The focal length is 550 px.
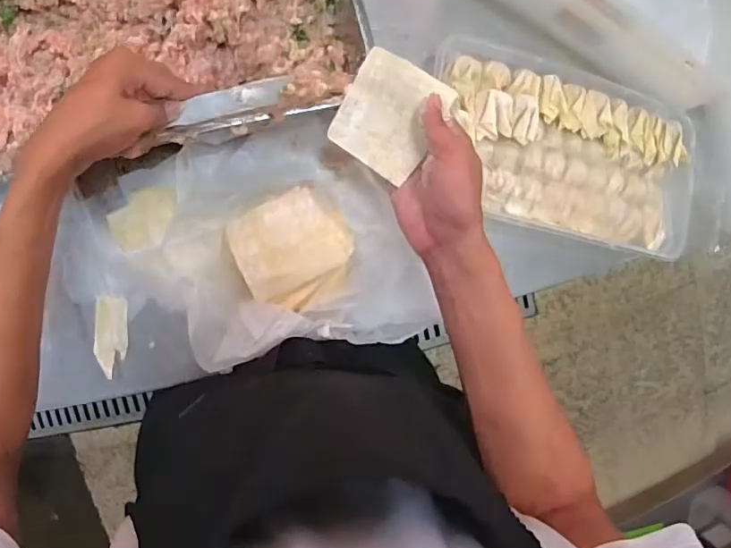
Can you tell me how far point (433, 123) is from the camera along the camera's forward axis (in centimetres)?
38.2

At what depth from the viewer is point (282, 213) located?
1.573ft

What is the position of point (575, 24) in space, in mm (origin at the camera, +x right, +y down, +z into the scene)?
(220, -245, 486)

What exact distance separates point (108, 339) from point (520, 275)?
0.436 m

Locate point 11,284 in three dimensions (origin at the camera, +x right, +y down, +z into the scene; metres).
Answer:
(-0.226, 0.010, 0.301)

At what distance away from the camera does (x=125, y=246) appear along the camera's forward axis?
483mm

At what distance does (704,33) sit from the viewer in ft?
1.665

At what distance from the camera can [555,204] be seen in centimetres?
53.3

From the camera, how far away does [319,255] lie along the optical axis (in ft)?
1.590

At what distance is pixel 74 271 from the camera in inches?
19.24

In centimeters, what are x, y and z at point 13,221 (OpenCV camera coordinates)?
(-22.1, -3.1, 29.6)

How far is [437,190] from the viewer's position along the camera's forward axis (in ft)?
1.240

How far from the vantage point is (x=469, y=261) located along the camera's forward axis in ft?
1.268
